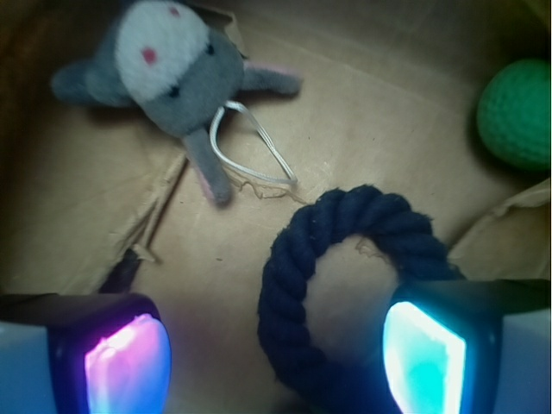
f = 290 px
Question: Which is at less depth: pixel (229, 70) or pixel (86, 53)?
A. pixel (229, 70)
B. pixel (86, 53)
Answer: A

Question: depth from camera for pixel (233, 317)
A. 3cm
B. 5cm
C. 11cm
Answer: C

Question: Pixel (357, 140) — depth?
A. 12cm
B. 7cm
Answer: A

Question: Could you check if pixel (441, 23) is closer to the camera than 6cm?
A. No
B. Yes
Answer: A

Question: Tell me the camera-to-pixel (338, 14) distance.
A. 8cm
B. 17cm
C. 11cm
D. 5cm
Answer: C

